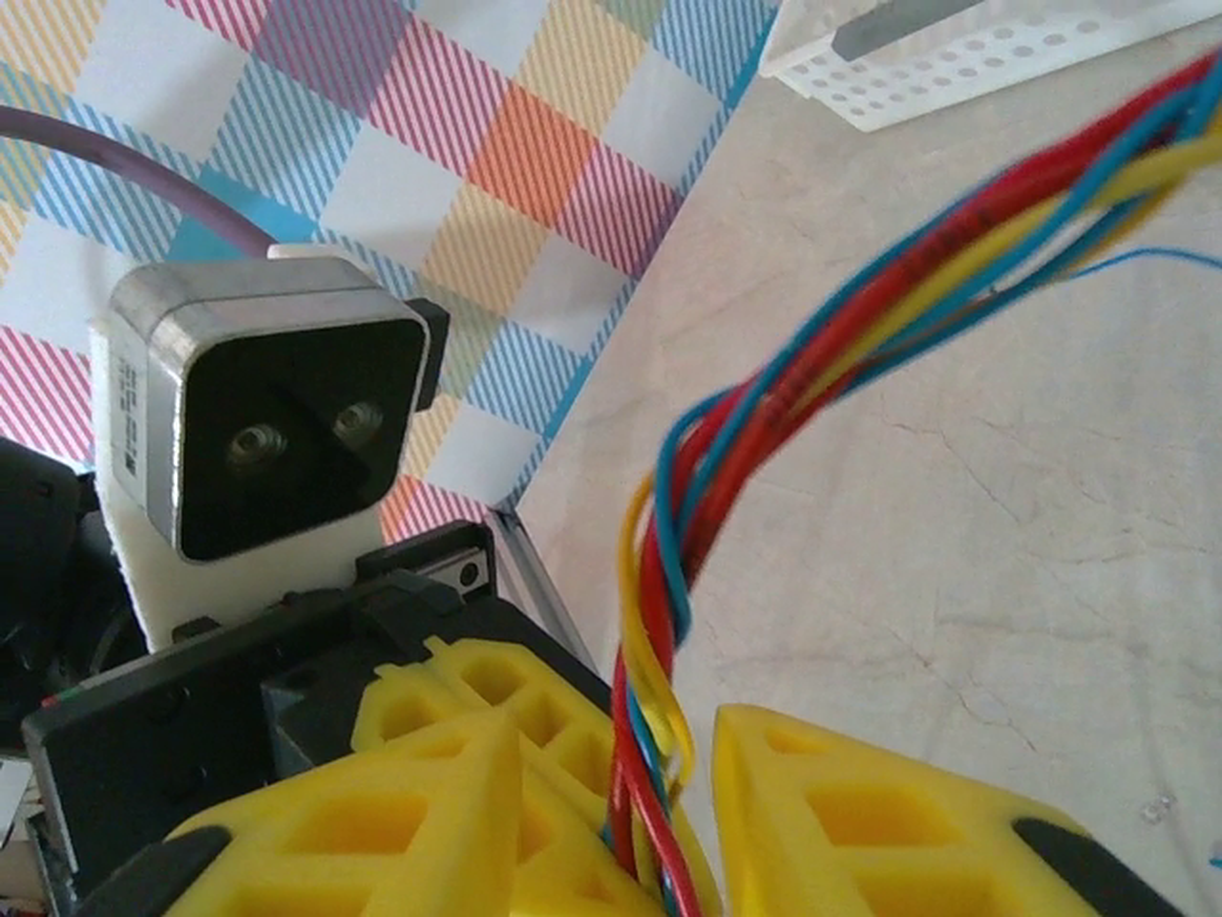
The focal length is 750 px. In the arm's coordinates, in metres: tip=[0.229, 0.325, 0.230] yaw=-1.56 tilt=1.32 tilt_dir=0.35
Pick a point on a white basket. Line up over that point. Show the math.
White basket: pixel (1003, 42)
Spot straight below the gripper: right of the picture
Offset right in the picture ≈ 0.074 m, ignoring height (the point only appears left of the landing spot because of the viewpoint)
Offset up in the picture ≈ 0.331 m
Picture right, in the arm's axes = (cos(yaw), sin(yaw)) = (cos(-1.56), sin(-1.56)) = (0.011, -1.000)
Picture up, in the arm's axes = (-sin(yaw), cos(yaw)) = (1.000, 0.011)
Move = offset right · picture right + offset up · picture up = 0.074 · (0.011, -1.000) + 0.331 · (1.000, 0.011) = (0.332, -0.070) m
New position = tip + move = (0.229, 0.325) + (0.332, -0.070) = (0.561, 0.255) m
Length of the move = √(0.332² + (-0.070)²) = 0.339 m
Lined up to begin with (within 0.02 m)? 0.339 ≥ 0.02, so no
